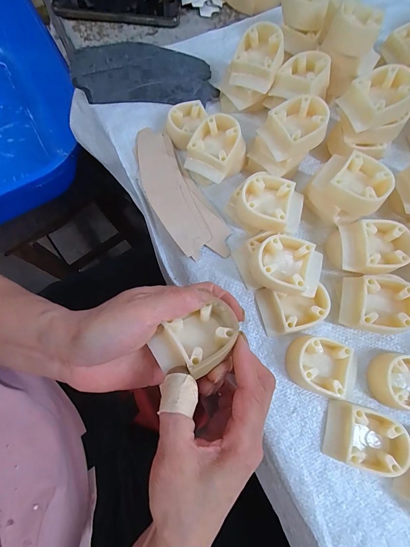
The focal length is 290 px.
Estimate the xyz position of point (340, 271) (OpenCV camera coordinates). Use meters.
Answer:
(0.137, -0.002, 0.290)

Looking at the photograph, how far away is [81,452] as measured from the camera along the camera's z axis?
0.27 metres

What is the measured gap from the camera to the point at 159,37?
38.6 centimetres

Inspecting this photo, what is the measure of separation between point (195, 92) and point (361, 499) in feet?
1.42

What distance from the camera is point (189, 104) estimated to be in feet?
1.05

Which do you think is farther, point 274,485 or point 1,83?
point 1,83

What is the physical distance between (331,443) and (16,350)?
0.860 ft

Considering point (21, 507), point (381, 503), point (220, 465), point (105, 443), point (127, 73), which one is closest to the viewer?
point (220, 465)

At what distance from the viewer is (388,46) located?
1.200ft

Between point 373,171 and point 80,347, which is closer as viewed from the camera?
point 80,347

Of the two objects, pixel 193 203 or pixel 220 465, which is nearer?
pixel 220 465

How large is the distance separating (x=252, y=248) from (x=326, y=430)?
6.77 inches

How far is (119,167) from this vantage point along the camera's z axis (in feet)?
1.16

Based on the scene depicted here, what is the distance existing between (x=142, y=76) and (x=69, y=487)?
0.42 metres

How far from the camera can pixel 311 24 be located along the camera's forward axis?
329 millimetres

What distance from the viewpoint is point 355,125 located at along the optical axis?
0.28 m

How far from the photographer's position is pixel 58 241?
1.03 meters

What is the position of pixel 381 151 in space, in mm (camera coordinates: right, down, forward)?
(184, -127, 299)

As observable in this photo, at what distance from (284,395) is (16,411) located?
8.81 inches

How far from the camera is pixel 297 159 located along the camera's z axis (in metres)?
0.29

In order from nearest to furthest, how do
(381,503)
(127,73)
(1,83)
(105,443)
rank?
(381,503) < (127,73) < (105,443) < (1,83)

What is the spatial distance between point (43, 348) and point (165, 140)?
24.1cm

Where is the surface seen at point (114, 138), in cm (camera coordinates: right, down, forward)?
(-10.2, -15.3, 32.3)
